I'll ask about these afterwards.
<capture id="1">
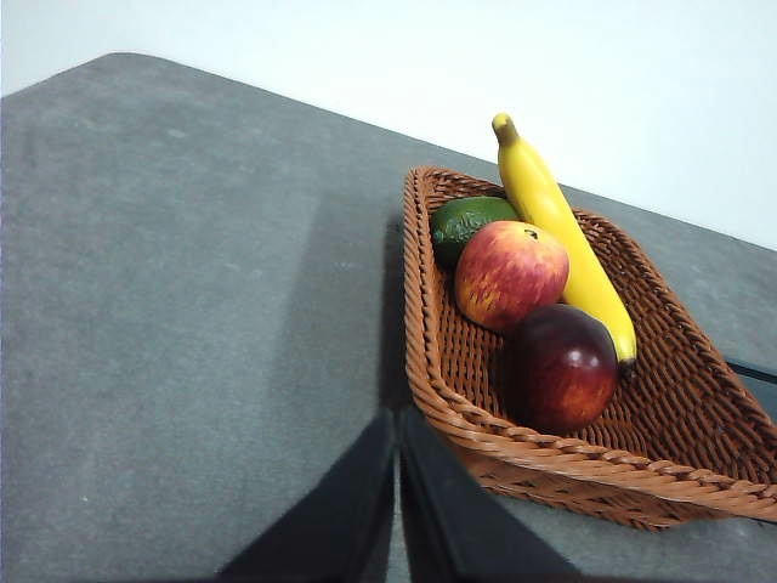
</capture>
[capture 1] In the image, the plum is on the right.
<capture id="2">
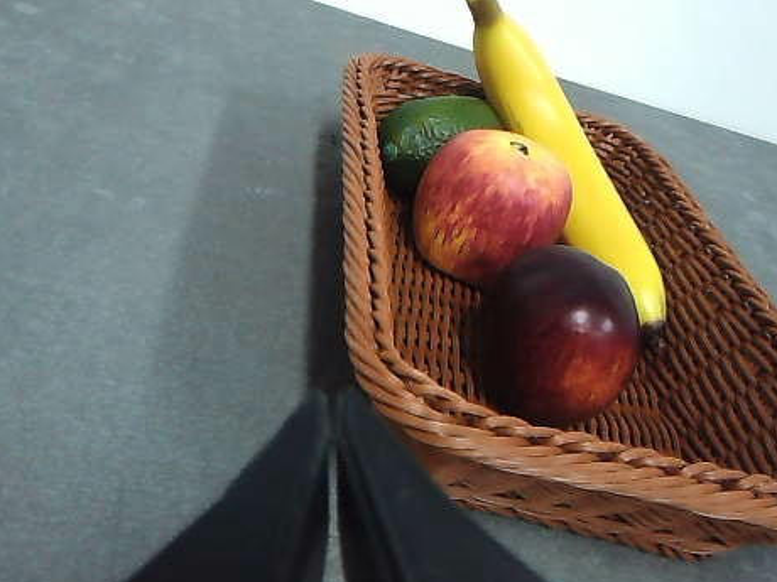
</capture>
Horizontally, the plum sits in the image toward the right.
